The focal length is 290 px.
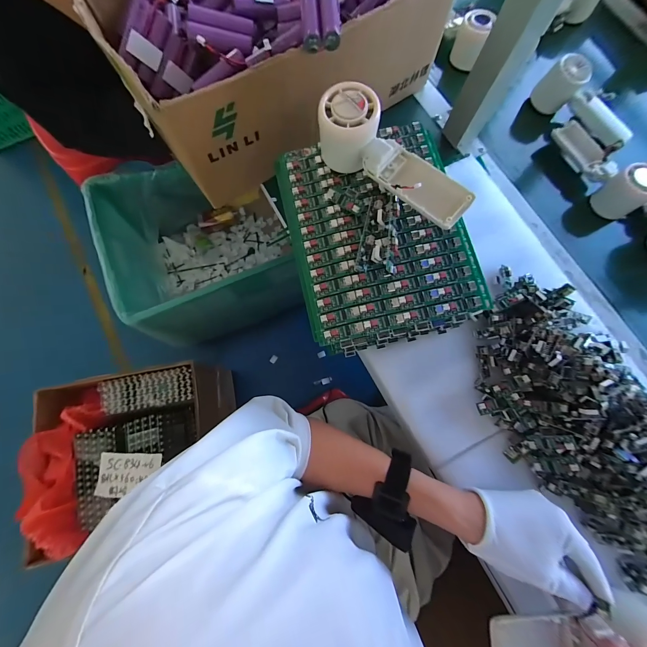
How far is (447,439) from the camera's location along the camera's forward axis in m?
0.328

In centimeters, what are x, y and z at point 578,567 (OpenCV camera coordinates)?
(23.4, 22.5, 26.3)

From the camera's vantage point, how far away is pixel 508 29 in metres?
0.319

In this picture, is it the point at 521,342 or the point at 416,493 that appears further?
the point at 521,342

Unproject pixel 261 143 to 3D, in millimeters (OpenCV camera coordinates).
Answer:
(-79, -229, 364)

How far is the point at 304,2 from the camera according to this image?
28.2 centimetres

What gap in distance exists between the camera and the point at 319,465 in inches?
12.83

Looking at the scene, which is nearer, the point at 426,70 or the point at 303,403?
the point at 426,70

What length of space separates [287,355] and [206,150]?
2.785ft

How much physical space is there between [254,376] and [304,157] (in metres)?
0.941

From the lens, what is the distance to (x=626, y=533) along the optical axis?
0.942 feet

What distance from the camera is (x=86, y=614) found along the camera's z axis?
10.3cm

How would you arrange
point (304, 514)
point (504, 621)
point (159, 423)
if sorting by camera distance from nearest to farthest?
point (304, 514), point (504, 621), point (159, 423)

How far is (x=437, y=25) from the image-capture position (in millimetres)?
385

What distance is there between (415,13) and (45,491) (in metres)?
1.082

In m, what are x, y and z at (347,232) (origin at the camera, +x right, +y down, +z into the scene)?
(0.024, -0.093, 0.291)

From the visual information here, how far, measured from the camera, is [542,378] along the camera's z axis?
30.6cm

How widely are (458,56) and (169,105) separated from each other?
505 mm

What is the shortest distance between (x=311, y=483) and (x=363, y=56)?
19.82 inches

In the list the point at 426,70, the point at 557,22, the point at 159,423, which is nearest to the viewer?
the point at 426,70

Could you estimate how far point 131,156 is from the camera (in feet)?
2.532

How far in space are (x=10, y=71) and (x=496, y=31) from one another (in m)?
0.890

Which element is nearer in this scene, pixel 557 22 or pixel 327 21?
pixel 327 21
